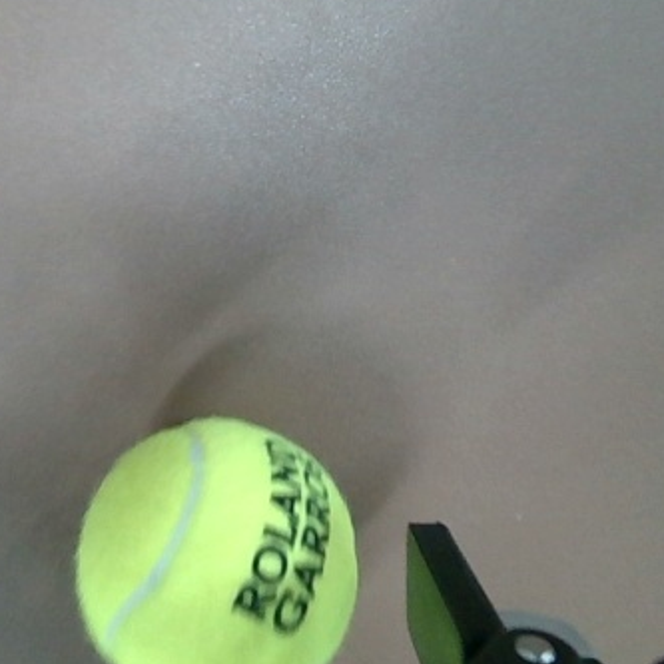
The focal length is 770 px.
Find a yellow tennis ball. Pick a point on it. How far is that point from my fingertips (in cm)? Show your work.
Where the fingertips would meet: pixel (181, 541), depth ≈ 16.4 cm
Yellow tennis ball: pixel (216, 551), depth ≈ 17.0 cm
Ahead = object depth − fingertip depth = 17.0 − 16.4 = 0.6 cm
Right of the fingertips ≈ 0.7 cm
Down from the fingertips ≈ 0.4 cm
Straight-line distance = √(ahead² + right² + down²) = √(0.6² + 0.7² + 0.4²) = 1.0 cm
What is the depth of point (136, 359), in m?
0.22
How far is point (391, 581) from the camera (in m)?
0.23
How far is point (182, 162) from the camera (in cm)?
21.4
